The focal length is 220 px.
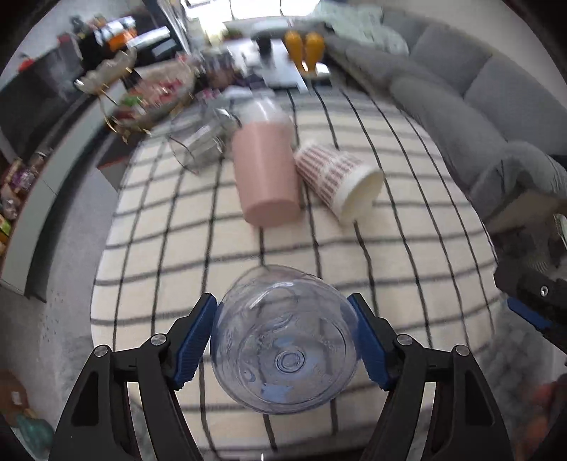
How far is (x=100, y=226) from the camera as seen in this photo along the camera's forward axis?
2.813 ft

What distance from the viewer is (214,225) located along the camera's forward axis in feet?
0.81

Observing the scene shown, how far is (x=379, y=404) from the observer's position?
15.1 cm

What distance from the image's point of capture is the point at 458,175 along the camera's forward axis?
0.54m

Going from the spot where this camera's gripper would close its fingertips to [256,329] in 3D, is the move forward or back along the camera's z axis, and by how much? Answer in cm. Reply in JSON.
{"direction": "back", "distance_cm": 4.8}

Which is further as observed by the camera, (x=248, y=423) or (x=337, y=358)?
(x=248, y=423)

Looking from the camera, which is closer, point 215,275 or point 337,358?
point 337,358

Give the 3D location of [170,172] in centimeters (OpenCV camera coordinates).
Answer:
(-16.8, -10.4, 29.1)

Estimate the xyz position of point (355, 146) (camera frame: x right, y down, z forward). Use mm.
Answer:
(117, -147, 303)

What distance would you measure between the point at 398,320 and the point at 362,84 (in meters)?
1.52

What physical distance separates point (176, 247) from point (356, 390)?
24.6cm

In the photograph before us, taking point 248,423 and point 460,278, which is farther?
point 460,278

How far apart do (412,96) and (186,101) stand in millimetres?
895

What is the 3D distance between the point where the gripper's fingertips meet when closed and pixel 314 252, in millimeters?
106

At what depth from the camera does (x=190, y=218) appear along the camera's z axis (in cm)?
25.1

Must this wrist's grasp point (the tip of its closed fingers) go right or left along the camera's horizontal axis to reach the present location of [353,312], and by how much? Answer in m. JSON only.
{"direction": "right", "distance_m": 0.033}

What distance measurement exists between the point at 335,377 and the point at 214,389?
14.4 centimetres

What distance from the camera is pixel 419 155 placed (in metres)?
0.30

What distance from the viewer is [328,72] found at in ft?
3.31

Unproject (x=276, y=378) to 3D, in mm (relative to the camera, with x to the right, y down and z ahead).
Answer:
(-2, 59, 80)

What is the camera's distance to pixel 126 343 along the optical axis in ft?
0.59

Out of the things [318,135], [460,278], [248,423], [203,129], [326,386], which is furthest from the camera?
[318,135]

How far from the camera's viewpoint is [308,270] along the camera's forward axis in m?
0.22

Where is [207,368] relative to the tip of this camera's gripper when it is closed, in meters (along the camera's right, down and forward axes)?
(-0.070, 0.088, 0.045)

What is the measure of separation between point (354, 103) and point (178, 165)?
14.26 inches

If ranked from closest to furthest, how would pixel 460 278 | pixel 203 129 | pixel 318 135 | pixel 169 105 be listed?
1. pixel 460 278
2. pixel 203 129
3. pixel 318 135
4. pixel 169 105

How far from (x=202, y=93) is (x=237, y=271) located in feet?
2.15
